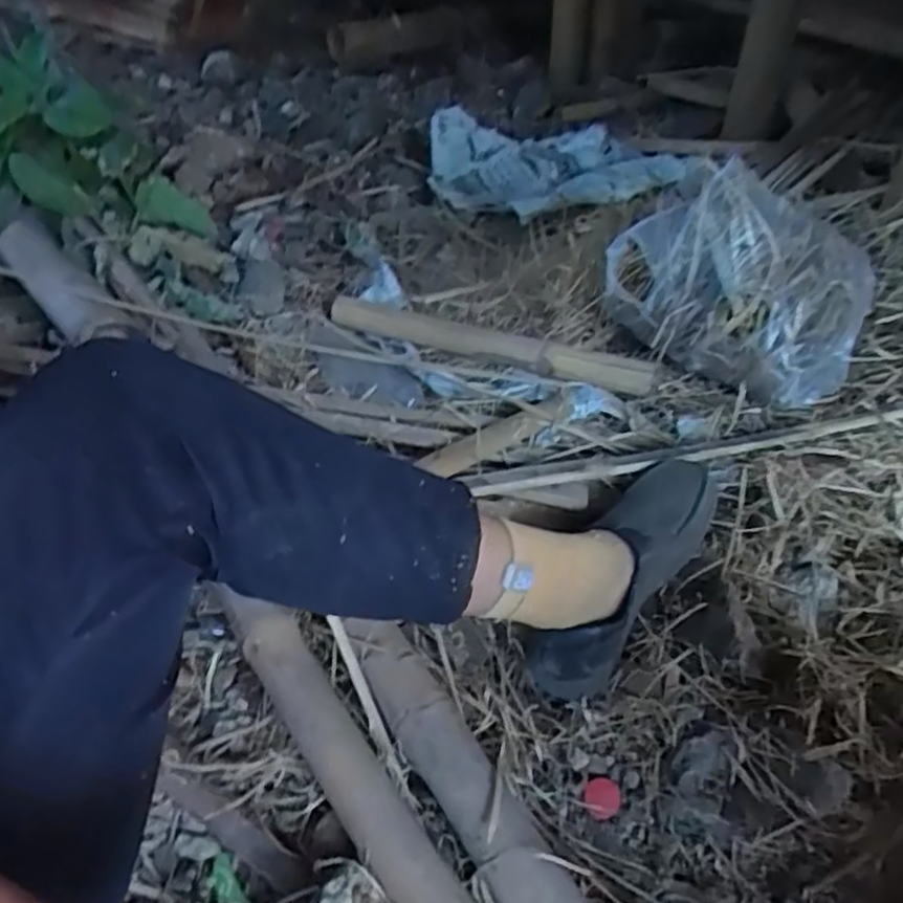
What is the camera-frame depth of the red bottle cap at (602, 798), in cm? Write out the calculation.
Edge pixels: (601, 776), (601, 821)
Physical size across the line of sight ≈ 3.8 cm
Size in pixels = 821 - 776 = 45 px
Focal length ≈ 720 px
Depth = focal length · physical size / size in pixels = 720 · 3.8 / 45 = 60.8 cm
